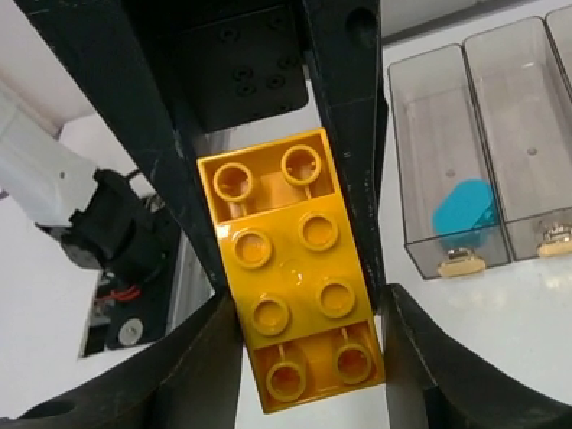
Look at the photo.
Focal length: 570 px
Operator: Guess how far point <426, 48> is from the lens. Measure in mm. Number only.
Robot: 663
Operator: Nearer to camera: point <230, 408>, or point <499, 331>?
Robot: point <230, 408>
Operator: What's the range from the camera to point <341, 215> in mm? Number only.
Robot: 139
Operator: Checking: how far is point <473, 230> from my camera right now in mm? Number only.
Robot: 440
